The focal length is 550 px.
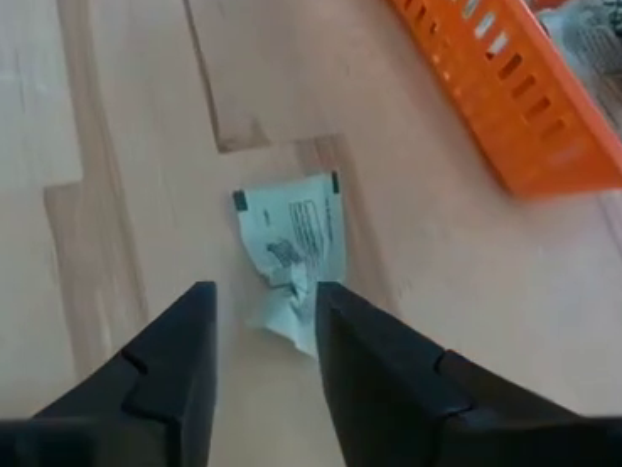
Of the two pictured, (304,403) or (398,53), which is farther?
(398,53)

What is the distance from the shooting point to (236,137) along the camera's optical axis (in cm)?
17.9

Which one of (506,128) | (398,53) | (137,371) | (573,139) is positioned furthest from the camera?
(398,53)

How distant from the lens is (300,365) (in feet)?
0.55

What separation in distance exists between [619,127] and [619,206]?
0.03 metres

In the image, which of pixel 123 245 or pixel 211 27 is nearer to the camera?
pixel 123 245

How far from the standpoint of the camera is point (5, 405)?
144 mm

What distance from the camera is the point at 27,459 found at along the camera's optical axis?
34 millimetres

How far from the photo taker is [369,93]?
19.4cm

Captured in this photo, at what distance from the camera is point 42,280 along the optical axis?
0.507ft

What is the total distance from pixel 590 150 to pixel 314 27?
98 millimetres

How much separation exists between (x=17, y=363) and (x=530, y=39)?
163mm

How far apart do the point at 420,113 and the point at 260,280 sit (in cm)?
8.1

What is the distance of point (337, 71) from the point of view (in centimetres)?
19.3

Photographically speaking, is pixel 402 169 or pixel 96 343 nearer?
pixel 96 343

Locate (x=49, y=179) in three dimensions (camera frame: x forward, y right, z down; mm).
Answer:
(162, -82, -17)

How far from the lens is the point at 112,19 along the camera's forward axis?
180mm

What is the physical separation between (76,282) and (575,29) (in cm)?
18.1

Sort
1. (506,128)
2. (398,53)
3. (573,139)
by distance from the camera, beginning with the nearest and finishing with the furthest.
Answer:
(573,139), (506,128), (398,53)

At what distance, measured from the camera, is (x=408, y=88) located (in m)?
0.20

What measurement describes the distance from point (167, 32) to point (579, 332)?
0.545 ft

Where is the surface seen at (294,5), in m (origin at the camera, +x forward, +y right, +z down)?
(0.196, -0.006, -0.082)

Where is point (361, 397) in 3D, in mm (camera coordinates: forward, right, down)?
(88, 7, 25)
